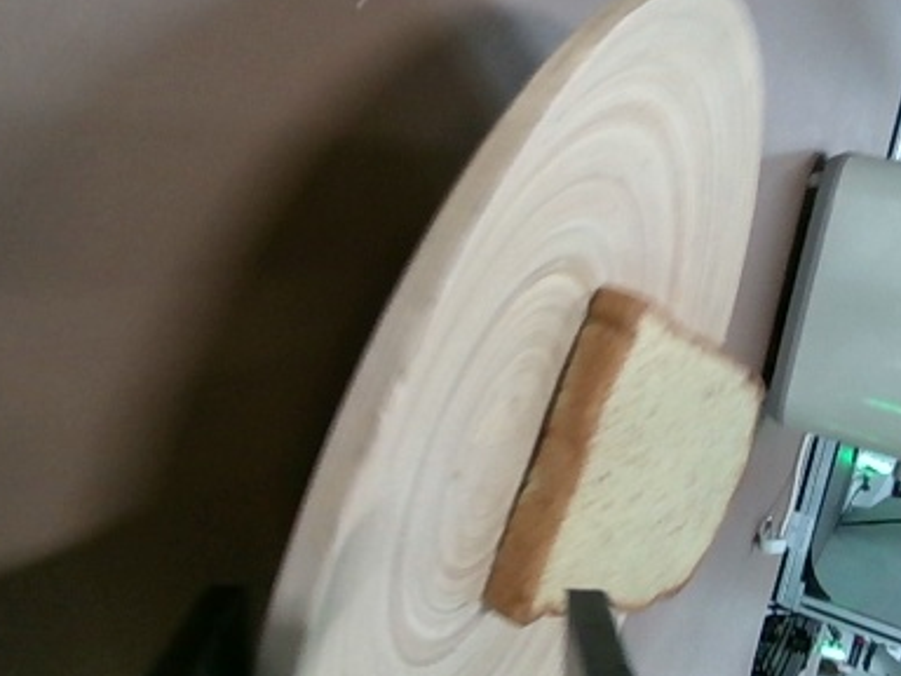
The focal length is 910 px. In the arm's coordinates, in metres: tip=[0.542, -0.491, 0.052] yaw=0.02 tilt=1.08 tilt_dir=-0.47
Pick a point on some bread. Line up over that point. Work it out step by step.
Bread: at (641, 449)
Spot straight below the gripper: (184, 521)
Gap right in the picture: about 0.132 m
Gap up in the picture: about -0.053 m, after correcting for the viewing angle (in raw pixels, the point is above the landing spot)
Picture right, in the arm's axes = (cos(yaw), sin(yaw)) = (cos(0.02), sin(0.02)) = (1.000, 0.020)
Picture up, in the arm's axes = (-sin(yaw), cos(yaw)) = (-0.020, 1.000)
Move = gap right * picture right + gap up * picture up = 0.132 * (1.000, 0.020) + (-0.053) * (-0.020, 1.000) = (0.133, -0.050) m
New position = tip + move = (0.542, -0.491) + (0.133, -0.050) = (0.675, -0.541) m
Distance to move = sqrt(0.133^2 + (-0.050)^2) = 0.142 m
Lined up before the move (within 0.02 m)? 0.142 >= 0.02, so no
